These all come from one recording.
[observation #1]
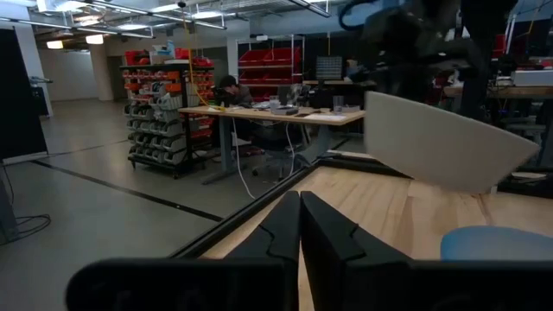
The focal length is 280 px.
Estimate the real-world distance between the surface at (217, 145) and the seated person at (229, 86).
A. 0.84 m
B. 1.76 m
A
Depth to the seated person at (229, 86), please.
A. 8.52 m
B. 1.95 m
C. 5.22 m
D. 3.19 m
D
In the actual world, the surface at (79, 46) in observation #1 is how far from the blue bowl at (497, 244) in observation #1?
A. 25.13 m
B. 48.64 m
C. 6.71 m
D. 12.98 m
C
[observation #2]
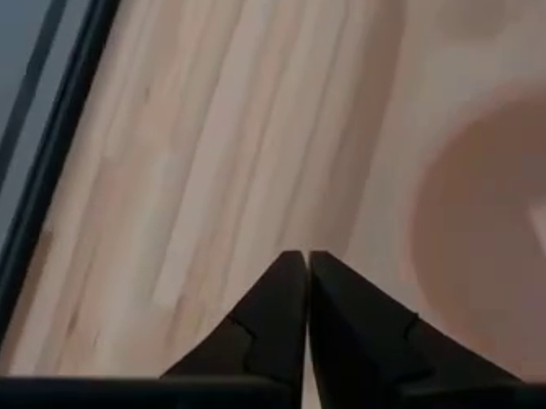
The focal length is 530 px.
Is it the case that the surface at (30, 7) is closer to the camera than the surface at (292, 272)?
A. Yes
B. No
B
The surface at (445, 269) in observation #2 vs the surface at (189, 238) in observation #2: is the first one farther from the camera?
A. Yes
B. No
B
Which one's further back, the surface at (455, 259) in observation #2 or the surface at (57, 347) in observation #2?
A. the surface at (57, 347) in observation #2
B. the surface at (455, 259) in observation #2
A
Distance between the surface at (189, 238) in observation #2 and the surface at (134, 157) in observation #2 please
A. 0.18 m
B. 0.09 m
B
